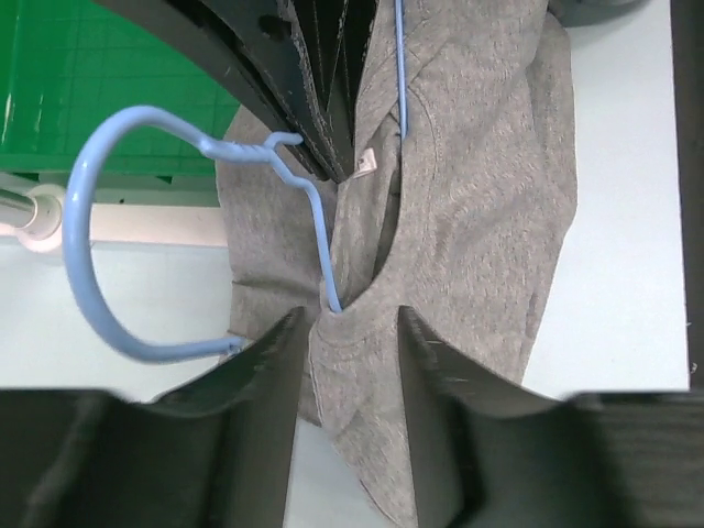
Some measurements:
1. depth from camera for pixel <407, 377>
Approximately 116mm.
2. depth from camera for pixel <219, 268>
Approximately 331mm.
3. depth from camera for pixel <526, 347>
Approximately 281mm.
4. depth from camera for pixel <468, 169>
Approximately 246mm.
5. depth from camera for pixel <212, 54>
Approximately 121mm.
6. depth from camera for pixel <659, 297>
Approximately 283mm.
